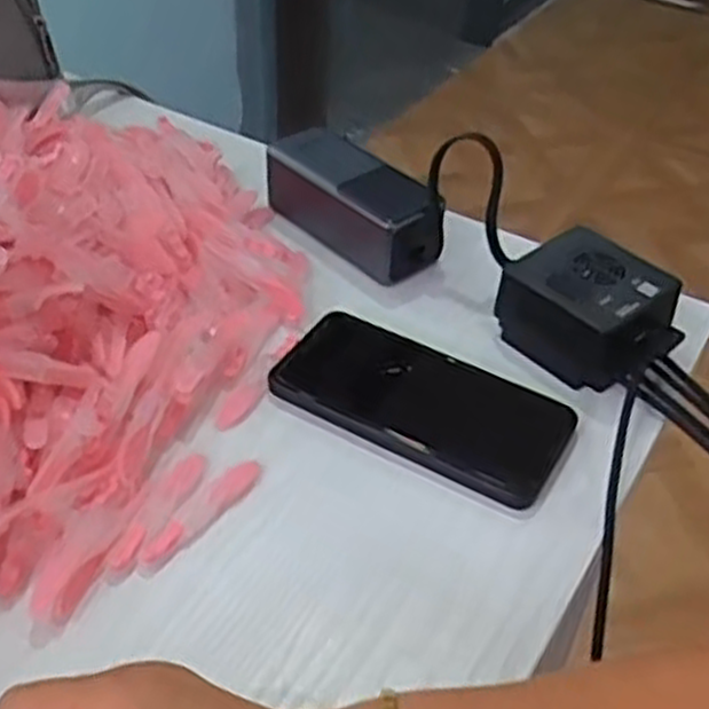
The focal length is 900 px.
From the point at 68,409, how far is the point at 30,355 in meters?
0.03

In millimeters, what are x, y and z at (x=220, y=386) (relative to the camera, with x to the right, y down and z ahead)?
(-76, 18, 508)

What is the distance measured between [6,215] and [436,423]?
0.26m

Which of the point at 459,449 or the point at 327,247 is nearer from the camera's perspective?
the point at 459,449

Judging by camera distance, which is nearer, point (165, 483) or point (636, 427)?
point (165, 483)

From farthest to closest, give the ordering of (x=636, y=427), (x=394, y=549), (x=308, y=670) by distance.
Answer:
(x=636, y=427) → (x=394, y=549) → (x=308, y=670)

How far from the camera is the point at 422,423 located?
0.48 meters

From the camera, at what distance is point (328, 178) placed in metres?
0.59

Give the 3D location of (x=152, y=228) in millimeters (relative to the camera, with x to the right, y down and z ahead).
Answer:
(-128, -80, 565)

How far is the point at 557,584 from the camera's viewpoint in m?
0.42

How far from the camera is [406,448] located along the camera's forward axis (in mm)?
470

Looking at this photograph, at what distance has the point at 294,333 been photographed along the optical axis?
54.7 centimetres

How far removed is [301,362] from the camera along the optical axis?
1.687ft

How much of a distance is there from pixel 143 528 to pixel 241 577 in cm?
5.1

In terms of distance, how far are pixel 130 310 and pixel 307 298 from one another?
110 mm

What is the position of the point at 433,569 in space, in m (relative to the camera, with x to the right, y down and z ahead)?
(0.037, 0.101, 0.432)

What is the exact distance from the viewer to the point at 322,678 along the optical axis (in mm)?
389

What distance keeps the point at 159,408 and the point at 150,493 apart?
4.9cm

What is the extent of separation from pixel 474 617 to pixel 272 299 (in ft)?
0.75

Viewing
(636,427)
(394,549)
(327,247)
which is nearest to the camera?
(394,549)

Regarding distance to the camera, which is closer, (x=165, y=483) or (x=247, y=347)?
(x=165, y=483)

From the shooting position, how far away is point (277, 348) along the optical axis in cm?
52.7

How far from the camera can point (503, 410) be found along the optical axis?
0.49 meters
